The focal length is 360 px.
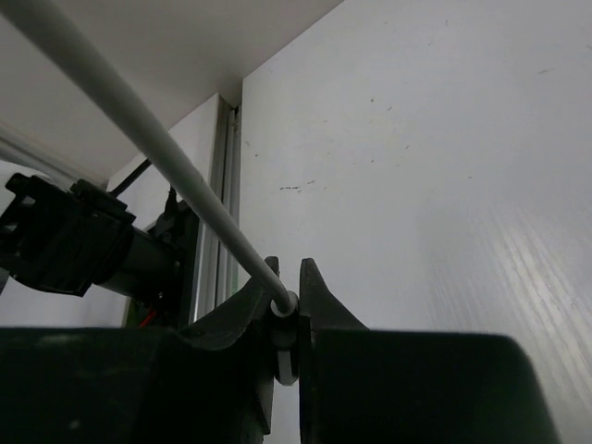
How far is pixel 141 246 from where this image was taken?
12.94 inches

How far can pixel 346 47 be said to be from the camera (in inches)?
15.80

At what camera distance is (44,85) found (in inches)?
19.31

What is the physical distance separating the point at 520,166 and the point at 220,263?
0.270 m

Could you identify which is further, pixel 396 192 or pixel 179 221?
pixel 179 221

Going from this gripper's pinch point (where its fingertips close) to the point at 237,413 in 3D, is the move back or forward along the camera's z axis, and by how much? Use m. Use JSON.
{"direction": "back", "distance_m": 0.082}

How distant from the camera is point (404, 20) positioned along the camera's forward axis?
0.360 m

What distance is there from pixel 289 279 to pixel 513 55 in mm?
234

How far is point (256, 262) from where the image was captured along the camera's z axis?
87mm

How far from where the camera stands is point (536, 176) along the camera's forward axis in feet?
0.679

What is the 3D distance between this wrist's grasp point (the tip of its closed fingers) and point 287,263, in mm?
145

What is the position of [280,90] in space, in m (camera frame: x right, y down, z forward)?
(-0.029, -0.158, 0.443)

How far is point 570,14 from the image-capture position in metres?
0.248

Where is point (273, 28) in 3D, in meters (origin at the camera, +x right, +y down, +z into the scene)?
(-0.040, -0.251, 0.473)

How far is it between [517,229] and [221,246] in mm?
272

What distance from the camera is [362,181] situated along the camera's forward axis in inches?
11.34

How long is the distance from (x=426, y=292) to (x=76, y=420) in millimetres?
206

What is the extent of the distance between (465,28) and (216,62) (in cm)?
32.9

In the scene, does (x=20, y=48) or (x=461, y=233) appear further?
(x=20, y=48)

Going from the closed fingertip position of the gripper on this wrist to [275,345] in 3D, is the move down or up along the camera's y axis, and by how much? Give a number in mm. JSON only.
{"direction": "down", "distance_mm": 17}

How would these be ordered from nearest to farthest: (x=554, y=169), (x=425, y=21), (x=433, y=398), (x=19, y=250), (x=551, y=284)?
(x=433, y=398)
(x=551, y=284)
(x=554, y=169)
(x=19, y=250)
(x=425, y=21)

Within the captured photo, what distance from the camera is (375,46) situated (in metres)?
0.370

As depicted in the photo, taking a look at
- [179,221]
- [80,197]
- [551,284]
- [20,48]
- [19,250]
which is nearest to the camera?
[551,284]

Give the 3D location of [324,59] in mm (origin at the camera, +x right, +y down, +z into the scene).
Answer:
(23, -184, 416)

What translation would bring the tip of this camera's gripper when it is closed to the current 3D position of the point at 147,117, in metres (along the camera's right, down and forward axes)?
(-0.017, -0.034, -0.096)

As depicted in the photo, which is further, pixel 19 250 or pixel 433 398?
pixel 19 250

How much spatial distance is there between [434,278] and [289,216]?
0.144 m
